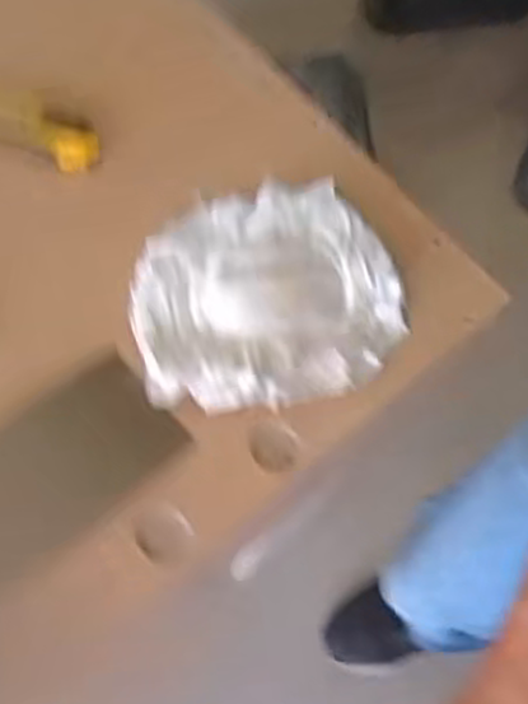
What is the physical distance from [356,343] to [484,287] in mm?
108

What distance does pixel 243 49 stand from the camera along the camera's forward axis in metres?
0.78

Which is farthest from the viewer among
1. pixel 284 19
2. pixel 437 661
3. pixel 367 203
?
pixel 284 19

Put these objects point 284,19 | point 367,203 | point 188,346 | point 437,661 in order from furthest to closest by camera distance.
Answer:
point 284,19 > point 437,661 > point 367,203 > point 188,346

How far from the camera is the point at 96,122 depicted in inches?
27.98

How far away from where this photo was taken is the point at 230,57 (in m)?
0.77

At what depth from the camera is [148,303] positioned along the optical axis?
67.5 cm

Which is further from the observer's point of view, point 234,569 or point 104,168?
point 234,569

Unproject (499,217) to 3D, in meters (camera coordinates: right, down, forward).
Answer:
(0.365, -0.208, 1.590)

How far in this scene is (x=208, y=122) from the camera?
0.73 meters

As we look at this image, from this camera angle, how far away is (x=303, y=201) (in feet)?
2.35

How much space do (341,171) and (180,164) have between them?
0.12 m

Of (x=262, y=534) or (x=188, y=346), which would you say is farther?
(x=262, y=534)

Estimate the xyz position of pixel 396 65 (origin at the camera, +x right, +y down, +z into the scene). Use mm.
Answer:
(217, -478, 1705)

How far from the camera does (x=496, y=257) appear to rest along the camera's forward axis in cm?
153.4

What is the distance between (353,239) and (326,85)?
2.079 ft

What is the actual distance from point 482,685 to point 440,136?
1368 mm

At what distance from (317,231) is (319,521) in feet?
2.08

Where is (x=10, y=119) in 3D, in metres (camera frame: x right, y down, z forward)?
(-0.187, -0.171, 0.714)

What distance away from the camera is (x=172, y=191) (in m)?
0.74

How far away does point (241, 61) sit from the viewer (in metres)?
0.77

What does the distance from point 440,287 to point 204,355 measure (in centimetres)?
18.6

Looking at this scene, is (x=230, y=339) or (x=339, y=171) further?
(x=339, y=171)
